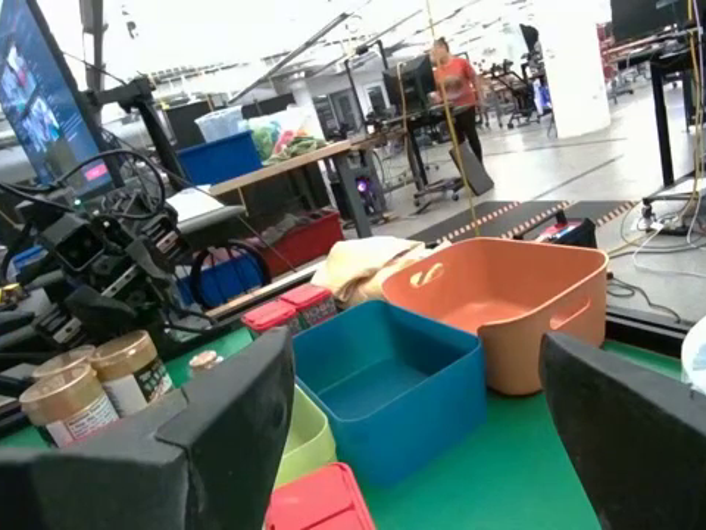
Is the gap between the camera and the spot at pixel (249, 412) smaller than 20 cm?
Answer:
Yep
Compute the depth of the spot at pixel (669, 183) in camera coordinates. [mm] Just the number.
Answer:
3024
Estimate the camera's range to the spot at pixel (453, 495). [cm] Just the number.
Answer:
30.9
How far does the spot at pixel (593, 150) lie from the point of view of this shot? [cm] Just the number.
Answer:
467.5
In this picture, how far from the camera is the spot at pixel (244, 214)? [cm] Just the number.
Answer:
119.6
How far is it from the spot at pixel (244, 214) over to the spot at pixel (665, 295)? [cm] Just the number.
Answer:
187.2
